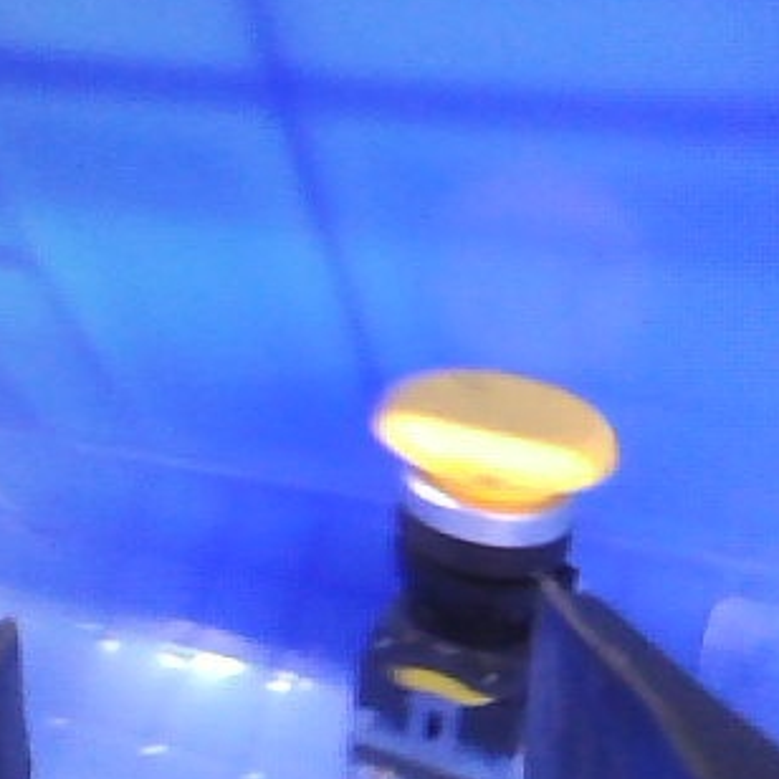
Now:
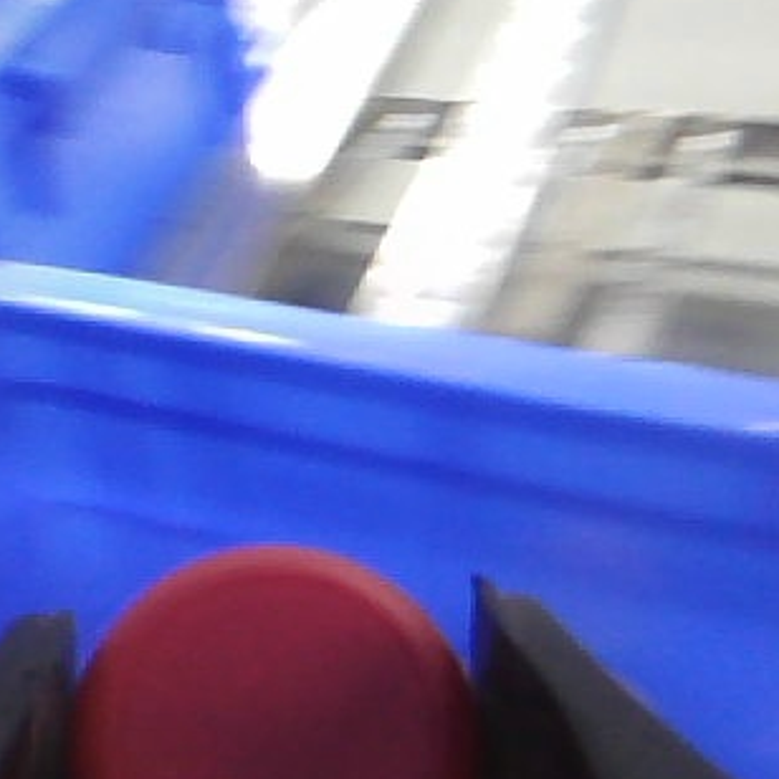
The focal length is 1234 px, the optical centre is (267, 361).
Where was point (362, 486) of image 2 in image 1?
[165, 136]
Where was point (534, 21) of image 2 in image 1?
out of view
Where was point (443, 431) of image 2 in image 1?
[262, 9]
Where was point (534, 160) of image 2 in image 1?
out of view
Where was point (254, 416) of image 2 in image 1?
out of view
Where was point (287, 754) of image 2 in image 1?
moved
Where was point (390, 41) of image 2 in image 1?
out of view
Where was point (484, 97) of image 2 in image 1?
out of view
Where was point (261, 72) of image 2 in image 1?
out of view
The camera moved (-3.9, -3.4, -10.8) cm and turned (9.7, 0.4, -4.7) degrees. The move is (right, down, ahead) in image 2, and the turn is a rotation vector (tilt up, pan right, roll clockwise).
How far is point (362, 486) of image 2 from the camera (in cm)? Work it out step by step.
Same point in image 1: (165, 136)
Lens distortion: small
Corrected for the turn = (165, 136) rotated by (-9.7, -0.4, 4.7) degrees = (168, 339)
Parallax in x = 168 − 362 = -194 px
Pixels from centre = 168 − 267 = -99 px
Depth = (focal length × move right − pixels from centre × move ahead) / parallax = (1234 × (-3.9) − (-99) × (-10.8)) / (-194) = (-4812.6 − 1069.2) / (-194) = -5881.8 / (-194) = 30.3 cm
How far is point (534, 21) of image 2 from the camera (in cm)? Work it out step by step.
Same point in image 1: out of view, so can't triangulate
Depth by eye ≈ 72.7 cm
